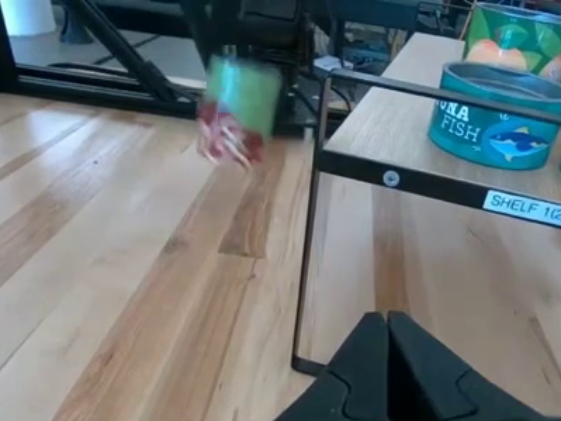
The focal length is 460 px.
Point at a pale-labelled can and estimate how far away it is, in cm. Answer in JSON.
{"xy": [238, 106], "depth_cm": 37.9}
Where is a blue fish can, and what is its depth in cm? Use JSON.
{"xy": [497, 140], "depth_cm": 20.8}
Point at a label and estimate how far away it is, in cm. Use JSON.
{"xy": [504, 203], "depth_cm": 19.8}
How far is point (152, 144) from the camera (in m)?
0.537
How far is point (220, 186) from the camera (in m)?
0.474
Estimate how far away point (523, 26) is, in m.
0.249
